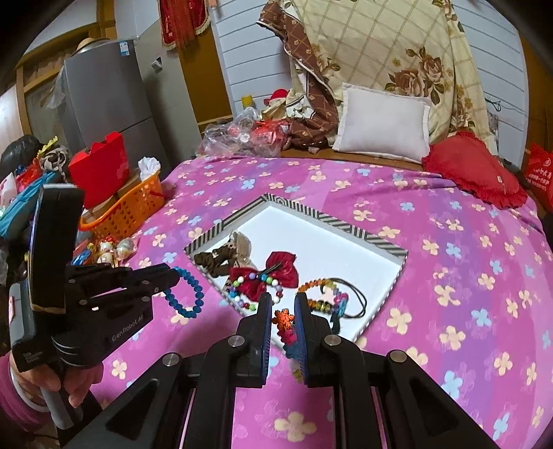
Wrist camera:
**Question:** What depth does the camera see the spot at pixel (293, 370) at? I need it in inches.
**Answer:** 9.0 inches

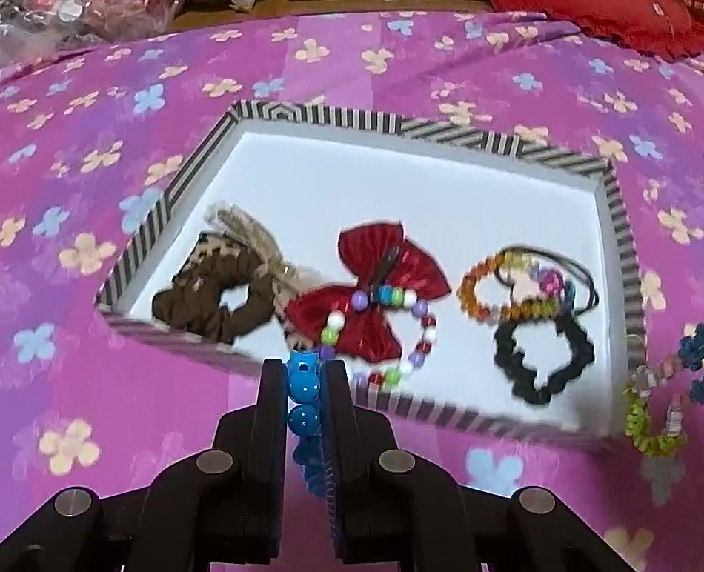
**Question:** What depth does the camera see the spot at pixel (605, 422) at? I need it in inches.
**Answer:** 9.3 inches

